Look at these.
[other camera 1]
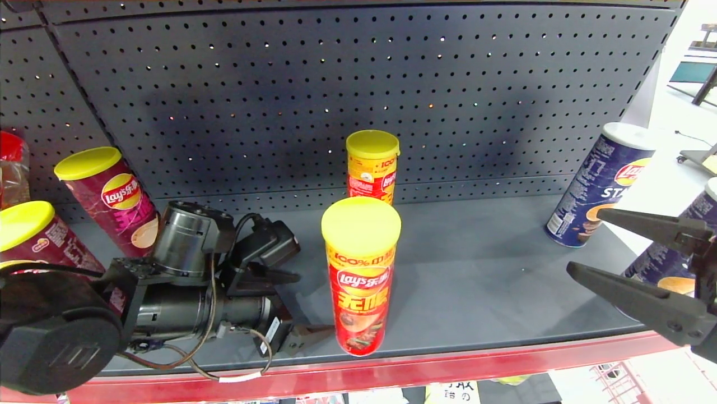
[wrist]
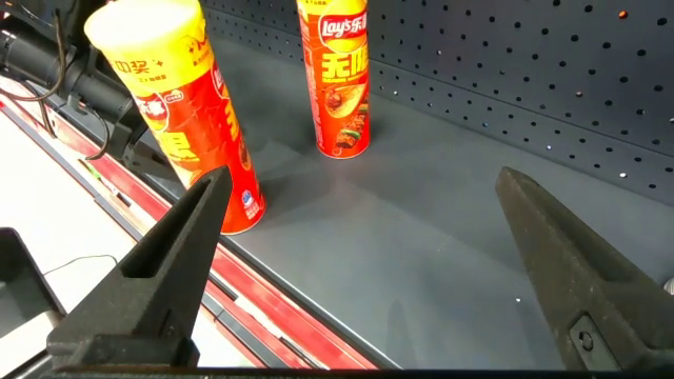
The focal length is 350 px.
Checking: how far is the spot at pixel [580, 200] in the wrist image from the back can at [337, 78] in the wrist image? About 27.8 centimetres, straight-line.
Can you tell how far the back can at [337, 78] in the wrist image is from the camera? Approximately 33.6 centimetres.
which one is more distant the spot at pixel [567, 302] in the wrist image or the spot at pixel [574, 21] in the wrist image the spot at pixel [574, 21] in the wrist image
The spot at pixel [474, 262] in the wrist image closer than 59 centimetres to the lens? Yes
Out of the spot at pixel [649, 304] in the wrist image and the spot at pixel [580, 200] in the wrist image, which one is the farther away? That would be the spot at pixel [580, 200] in the wrist image.
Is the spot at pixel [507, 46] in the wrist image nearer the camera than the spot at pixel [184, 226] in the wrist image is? No
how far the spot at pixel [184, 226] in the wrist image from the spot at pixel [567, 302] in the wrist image About 9.4 centimetres, straight-line.
